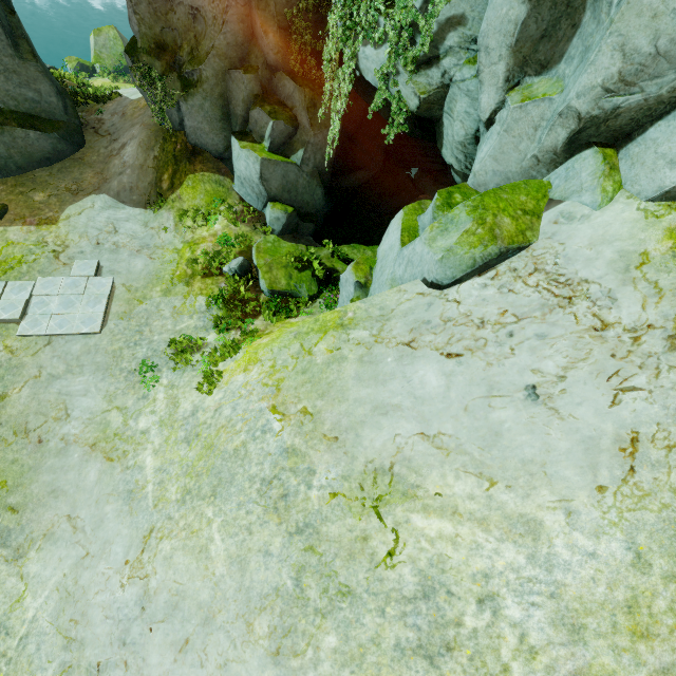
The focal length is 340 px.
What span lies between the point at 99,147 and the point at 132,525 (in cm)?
1661

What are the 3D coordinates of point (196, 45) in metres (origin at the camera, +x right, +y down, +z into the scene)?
(-5.05, -10.46, 12.10)

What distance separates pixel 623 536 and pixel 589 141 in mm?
6390

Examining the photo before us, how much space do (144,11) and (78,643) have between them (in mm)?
18513

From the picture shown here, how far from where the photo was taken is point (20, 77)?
13422 millimetres

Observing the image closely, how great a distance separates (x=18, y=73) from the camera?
1333cm

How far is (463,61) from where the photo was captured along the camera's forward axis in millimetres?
6973

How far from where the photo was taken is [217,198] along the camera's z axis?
1395 centimetres

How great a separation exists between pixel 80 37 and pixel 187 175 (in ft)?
255

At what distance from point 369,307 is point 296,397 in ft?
8.24

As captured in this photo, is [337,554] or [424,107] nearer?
[337,554]

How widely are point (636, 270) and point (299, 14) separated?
477 inches

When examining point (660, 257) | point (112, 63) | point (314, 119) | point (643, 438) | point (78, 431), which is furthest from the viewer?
point (112, 63)

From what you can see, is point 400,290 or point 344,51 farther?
point 344,51

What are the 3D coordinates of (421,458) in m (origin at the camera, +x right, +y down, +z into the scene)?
(1.40, 2.01, 5.62)

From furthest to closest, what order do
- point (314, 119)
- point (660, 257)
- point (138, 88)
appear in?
point (138, 88)
point (314, 119)
point (660, 257)

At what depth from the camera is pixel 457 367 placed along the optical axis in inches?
239

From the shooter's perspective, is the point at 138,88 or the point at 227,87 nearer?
the point at 227,87

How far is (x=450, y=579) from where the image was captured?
499 cm

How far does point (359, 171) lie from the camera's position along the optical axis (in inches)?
599

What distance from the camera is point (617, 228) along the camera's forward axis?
226 inches

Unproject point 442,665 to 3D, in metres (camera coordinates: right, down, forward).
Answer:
(1.47, 4.63, 4.77)

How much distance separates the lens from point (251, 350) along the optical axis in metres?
9.83
